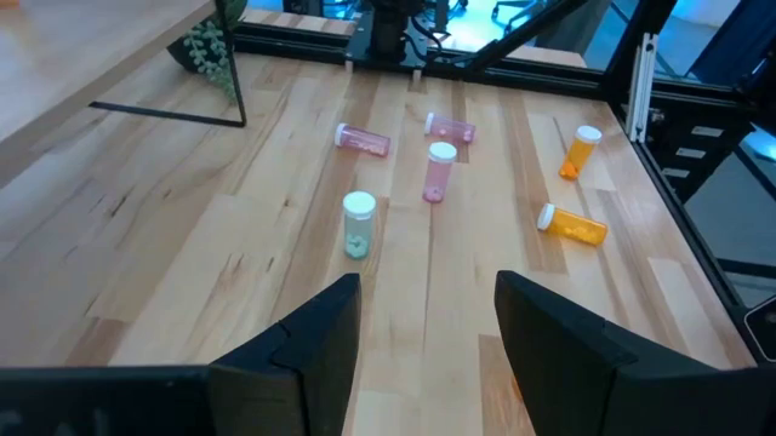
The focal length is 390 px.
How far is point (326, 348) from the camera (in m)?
0.070
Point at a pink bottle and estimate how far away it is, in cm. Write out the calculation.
Location: (352, 138)
Edge pixels: (336, 133), (389, 146)
Size in the image = √((389 − 336)² + (146 − 133)²) = 55 px
Physical size ≈ 6.4 cm
Depth = focal length × physical size ÷ size in the image = 390 × 6.4 ÷ 55 = 45.4 cm
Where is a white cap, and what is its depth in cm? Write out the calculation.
Location: (359, 204)
Edge pixels: (343, 205), (375, 205)
Size in the image = 375 − 343 = 32 px
Physical size ≈ 2.5 cm
Depth = focal length × physical size ÷ size in the image = 390 × 2.5 ÷ 32 = 30.5 cm
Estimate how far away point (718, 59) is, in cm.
277.0
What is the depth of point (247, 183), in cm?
41.4
